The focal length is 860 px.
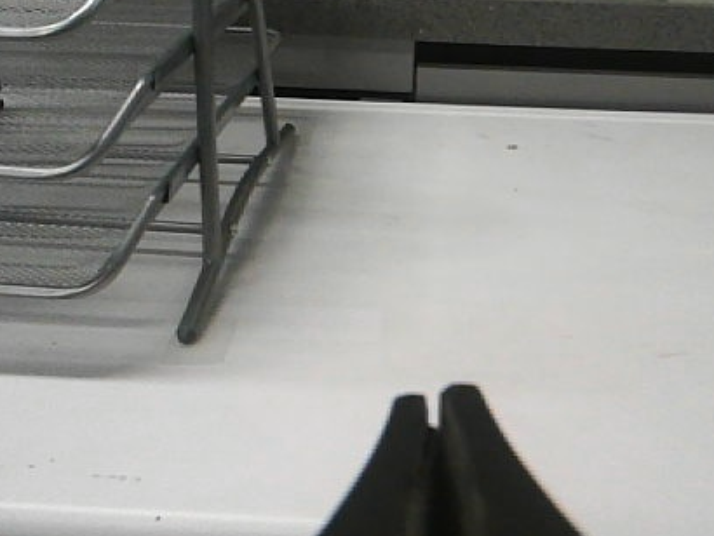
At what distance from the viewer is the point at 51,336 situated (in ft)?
1.49

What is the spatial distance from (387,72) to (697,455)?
0.45m

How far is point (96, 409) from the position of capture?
0.41 meters

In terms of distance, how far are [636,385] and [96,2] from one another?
11.81 inches

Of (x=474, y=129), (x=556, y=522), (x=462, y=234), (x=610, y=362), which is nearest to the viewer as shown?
(x=556, y=522)

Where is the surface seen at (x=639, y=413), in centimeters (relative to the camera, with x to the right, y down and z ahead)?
(13.2, 6.8, 39.6)

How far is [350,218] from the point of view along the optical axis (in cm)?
56.2

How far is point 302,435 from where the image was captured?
38.9 centimetres

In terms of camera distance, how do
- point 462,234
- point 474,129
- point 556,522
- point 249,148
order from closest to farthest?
point 556,522 < point 462,234 < point 249,148 < point 474,129

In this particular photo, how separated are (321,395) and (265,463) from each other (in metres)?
0.05

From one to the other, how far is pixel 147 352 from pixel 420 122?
34.0 cm

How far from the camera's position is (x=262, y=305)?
47.6 cm

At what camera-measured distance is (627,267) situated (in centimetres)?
50.7

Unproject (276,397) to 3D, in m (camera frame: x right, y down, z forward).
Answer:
(-0.037, 0.060, 0.411)

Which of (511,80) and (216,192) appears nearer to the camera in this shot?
(216,192)

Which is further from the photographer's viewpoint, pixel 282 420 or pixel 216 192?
pixel 216 192

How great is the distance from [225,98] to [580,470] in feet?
1.04

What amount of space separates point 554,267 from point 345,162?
0.20m

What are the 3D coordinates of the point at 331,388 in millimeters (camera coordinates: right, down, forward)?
(-12, 58, 416)

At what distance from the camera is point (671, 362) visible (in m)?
0.43

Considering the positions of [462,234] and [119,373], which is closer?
[119,373]

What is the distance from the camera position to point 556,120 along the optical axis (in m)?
0.70

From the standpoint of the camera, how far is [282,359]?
435mm
